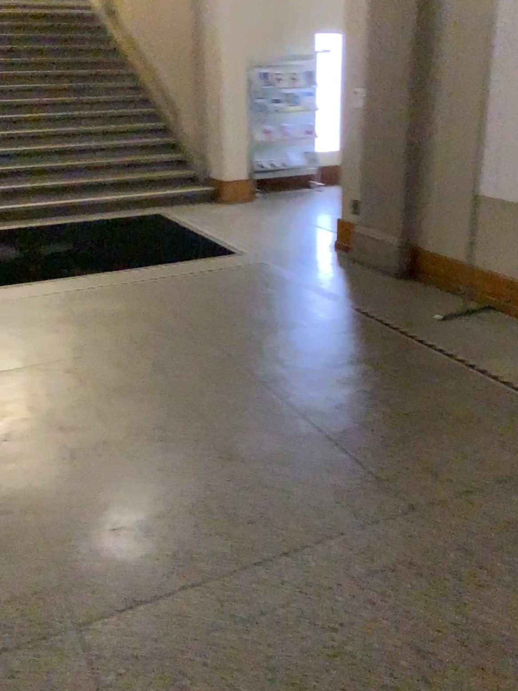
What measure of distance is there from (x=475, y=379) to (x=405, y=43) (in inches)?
100

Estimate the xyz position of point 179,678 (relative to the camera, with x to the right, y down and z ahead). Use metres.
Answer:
(-0.21, 0.86, 1.84)

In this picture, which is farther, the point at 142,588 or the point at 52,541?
the point at 52,541

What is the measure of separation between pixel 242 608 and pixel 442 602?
586 millimetres

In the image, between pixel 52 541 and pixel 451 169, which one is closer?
pixel 52 541

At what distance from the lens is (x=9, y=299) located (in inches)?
191

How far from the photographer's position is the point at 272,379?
356 cm

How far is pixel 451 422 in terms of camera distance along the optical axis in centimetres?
310

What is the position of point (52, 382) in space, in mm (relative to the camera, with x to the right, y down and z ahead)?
(-1041, 187, 3557)

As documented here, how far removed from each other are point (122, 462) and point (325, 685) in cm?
131

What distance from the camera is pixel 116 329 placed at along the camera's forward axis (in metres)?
4.26

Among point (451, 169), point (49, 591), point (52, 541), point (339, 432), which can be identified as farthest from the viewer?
point (451, 169)

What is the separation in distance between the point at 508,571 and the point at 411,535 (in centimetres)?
32

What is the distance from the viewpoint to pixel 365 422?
3.12 m

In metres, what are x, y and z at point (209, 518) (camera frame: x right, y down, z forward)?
(-0.18, 0.61, 2.49)

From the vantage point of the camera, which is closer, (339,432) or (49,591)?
(49,591)

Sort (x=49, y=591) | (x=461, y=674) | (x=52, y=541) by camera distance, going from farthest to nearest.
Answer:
(x=52, y=541) → (x=49, y=591) → (x=461, y=674)

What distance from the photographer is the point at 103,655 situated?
1913 mm

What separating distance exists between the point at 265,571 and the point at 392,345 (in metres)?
2.00

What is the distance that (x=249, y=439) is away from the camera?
9.86 ft

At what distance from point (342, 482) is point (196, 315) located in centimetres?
203

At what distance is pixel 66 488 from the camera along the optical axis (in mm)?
2663

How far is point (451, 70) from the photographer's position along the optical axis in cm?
452
